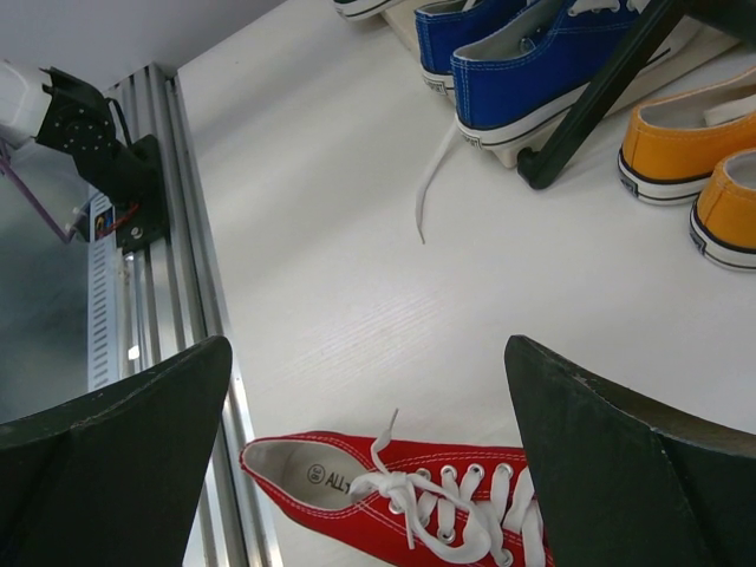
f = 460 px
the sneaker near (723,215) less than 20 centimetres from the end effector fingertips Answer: Nope
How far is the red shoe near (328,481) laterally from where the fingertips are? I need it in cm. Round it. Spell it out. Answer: Three centimetres to the left
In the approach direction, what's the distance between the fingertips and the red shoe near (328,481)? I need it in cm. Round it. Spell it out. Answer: Two centimetres
